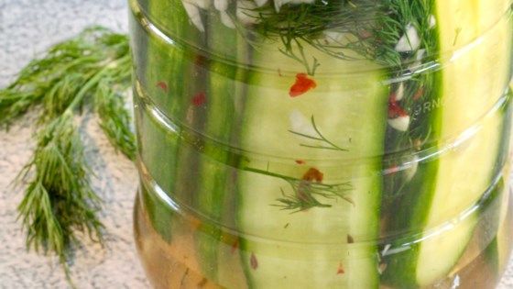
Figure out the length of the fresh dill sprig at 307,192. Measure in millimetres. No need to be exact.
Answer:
33
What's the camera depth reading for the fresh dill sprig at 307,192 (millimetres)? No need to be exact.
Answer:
414
